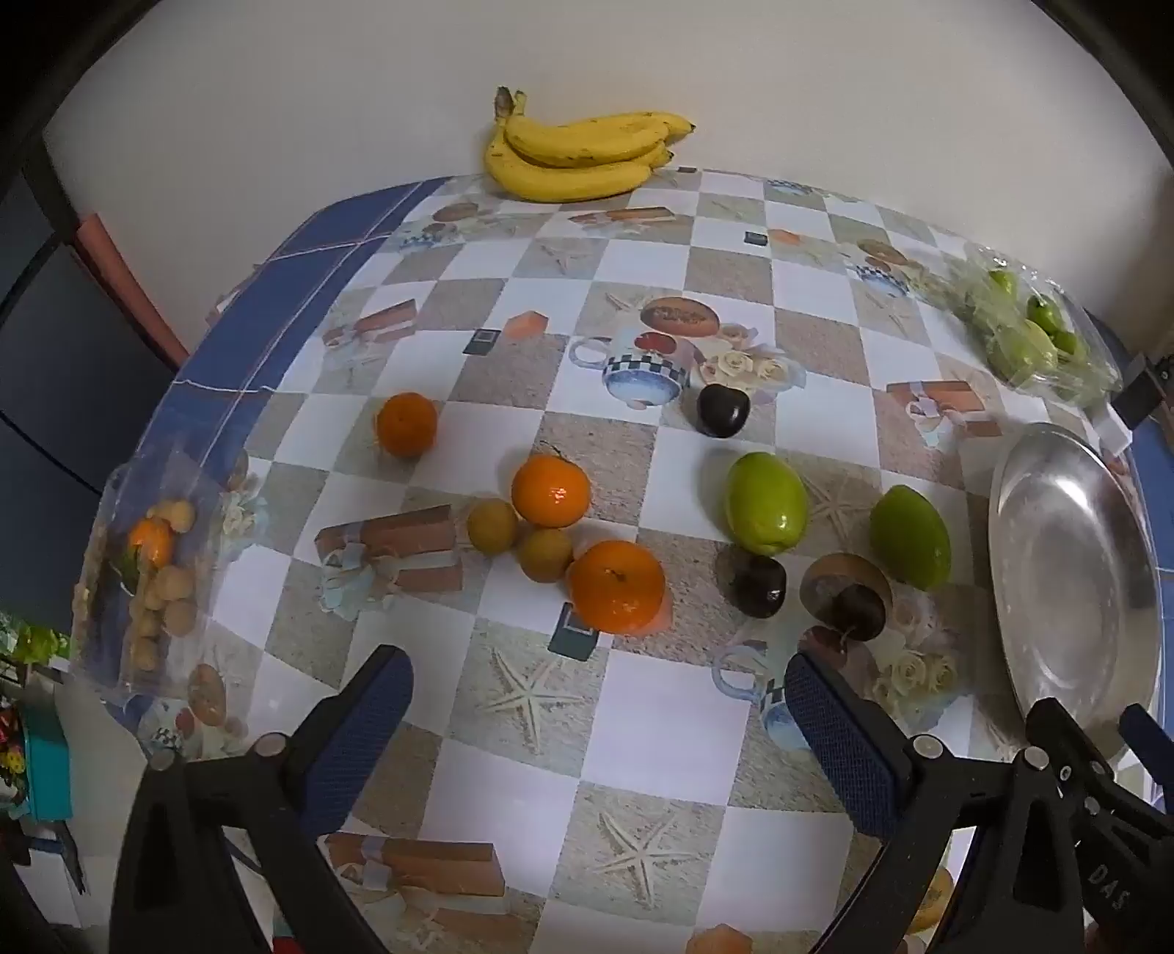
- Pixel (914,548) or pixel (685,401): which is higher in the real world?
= pixel (914,548)
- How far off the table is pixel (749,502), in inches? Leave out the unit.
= 1.2
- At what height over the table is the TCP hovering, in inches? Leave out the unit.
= 2.8
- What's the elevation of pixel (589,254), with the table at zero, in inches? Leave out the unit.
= 0.0
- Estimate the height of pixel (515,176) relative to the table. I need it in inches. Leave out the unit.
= 1.2
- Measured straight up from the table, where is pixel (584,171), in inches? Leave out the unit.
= 1.1
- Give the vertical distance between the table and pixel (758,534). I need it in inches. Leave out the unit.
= 1.0
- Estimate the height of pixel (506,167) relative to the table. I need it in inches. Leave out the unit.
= 1.6
